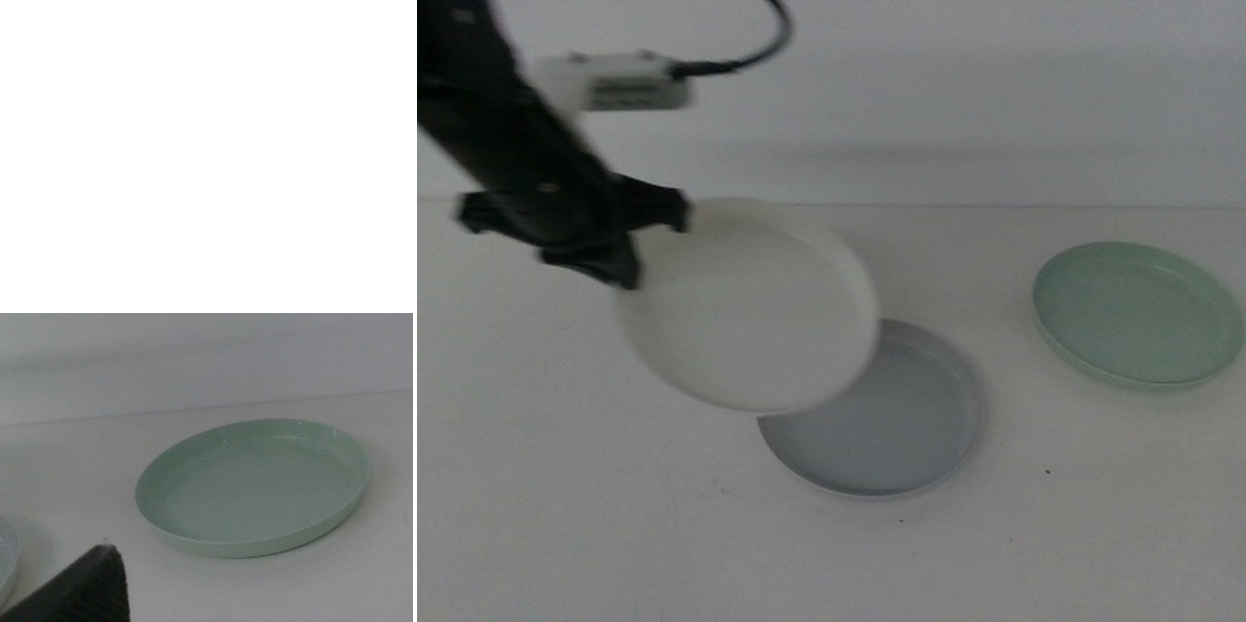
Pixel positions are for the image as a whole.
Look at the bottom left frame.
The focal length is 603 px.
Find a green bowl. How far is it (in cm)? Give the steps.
Pixel: (253, 487)
Edge pixels: (137, 502), (368, 476)
Size in pixels = sqrt((368 - 137)**2 + (502 - 476)**2) = 232 px
Actual size ~ 17.8 cm
Distance = focal length * actual size / size in pixels = 603 * 17.8 / 232 = 46.3 cm
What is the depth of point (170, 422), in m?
0.626
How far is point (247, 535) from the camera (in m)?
0.426
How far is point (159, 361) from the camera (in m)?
0.624
